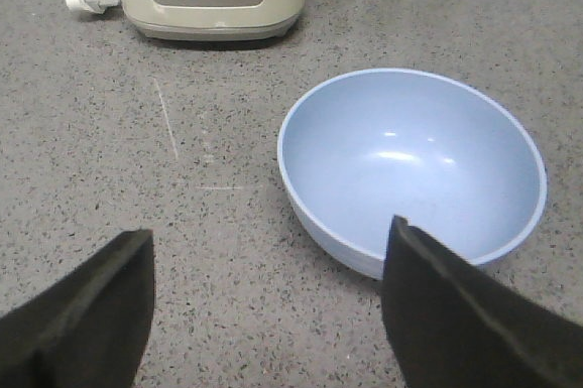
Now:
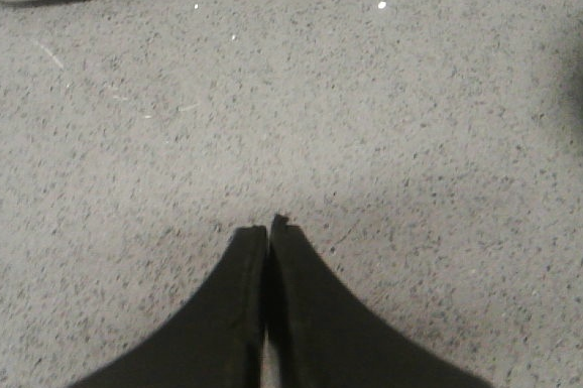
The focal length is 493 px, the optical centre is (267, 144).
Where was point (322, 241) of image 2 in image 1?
hidden
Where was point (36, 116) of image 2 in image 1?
[168, 126]
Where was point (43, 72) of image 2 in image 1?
[179, 95]
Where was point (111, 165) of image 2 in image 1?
[234, 174]
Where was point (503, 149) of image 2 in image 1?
out of view
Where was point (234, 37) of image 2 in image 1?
hidden
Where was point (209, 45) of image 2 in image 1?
hidden
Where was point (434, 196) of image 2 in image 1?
[555, 243]
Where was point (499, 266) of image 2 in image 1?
out of view
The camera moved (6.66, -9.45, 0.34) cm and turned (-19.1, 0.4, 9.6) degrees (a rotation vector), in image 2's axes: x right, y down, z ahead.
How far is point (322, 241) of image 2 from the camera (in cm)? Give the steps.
Same point in image 1: hidden, so can't triangulate
Depth by eye ~ 27.2 cm
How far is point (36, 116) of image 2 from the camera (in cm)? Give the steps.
Same point in image 1: (168, 126)
Lens distortion: small
Corrected for the turn = (168, 126) rotated by (19.1, -0.4, -9.6) degrees = (142, -27)
Parallax in y = -27 - 116 = -143 px
Pixels from centre = -27 - 144 = -171 px
Depth = (focal length * move down - pixels from centre * move ahead) / parallax = (493 * (-9.45) - (-171) * 0.34) / (-143) = (-4658.85 - (-58.14)) / (-143) = -4600.71 / (-143) = 32.2 cm
